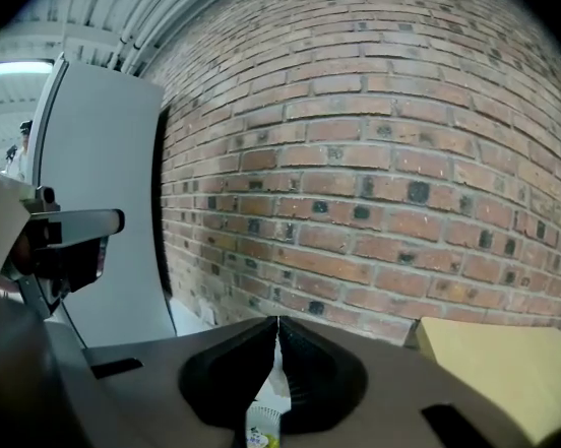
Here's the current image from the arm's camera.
Q: Tell me the distance from the viewpoint to the spot at pixel x=240, y=117. In millimeters, please.
A: 403
Q: How far does the spot at pixel x=400, y=197 lie from the point of view of this shot, in millimeters?
A: 248
Q: Check which of the spot at pixel x=296, y=255 and the spot at pixel x=184, y=214 is farther from the camera.
A: spot at pixel x=184, y=214
Q: How far does the spot at pixel x=180, y=255 lie from the point of view of this shot, in millimeters?
A: 628
Q: Which one is deeper in the image, the spot at pixel x=158, y=219 or the spot at pixel x=287, y=265?
A: spot at pixel x=158, y=219
Q: What is the true 3D distance from the spot at pixel x=287, y=265 to the spot at pixel x=240, y=117, in millimeters?
A: 441
